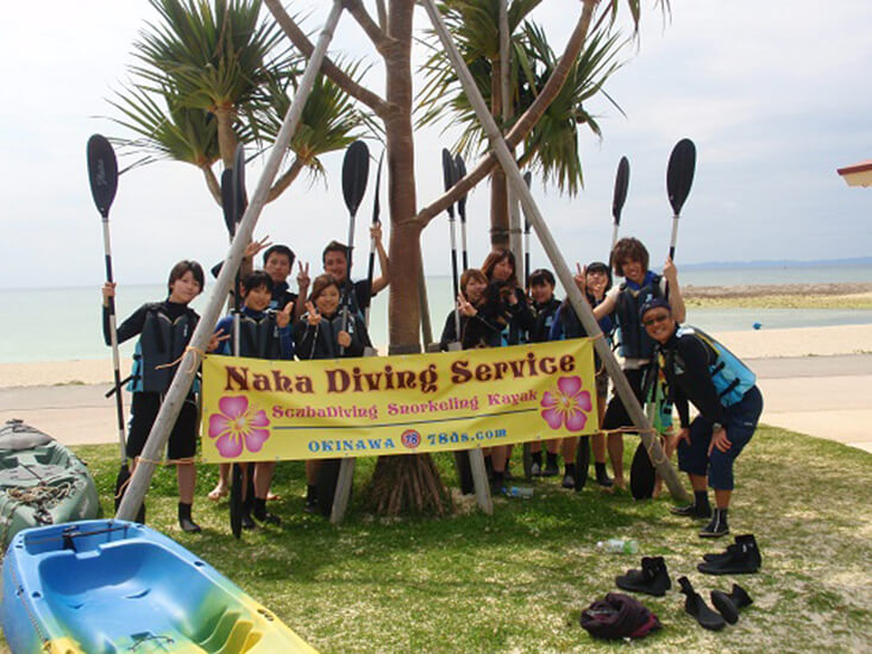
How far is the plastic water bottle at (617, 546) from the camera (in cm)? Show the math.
Edge pixels: (596, 545), (638, 546)
Real size ≈ 28.1 cm
Apparent size = √((638 − 596)² + (546 − 545)²) = 42 px
Focal length ≈ 720 px
Depth = focal length × real size ÷ apparent size = 720 × 28.1 ÷ 42 = 481.7 cm
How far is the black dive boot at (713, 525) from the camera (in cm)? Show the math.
Edge pixels: (699, 532), (729, 532)
Real size ≈ 20.7 cm
Apparent size = 729 − 699 = 30 px
Depth = focal length × real size ÷ apparent size = 720 × 20.7 ÷ 30 = 496.8 cm
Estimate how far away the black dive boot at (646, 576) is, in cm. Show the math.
Edge pixels: (614, 581), (670, 581)
Real size ≈ 32.2 cm
Apparent size = 670 − 614 = 56 px
Depth = focal length × real size ÷ apparent size = 720 × 32.2 ÷ 56 = 414.0 cm
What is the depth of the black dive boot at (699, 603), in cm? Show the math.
Edge pixels: (678, 580), (722, 629)
Real size ≈ 35.0 cm
Apparent size = √((722 − 678)² + (629 − 580)²) = 66 px
Depth = focal length × real size ÷ apparent size = 720 × 35.0 ÷ 66 = 381.8 cm
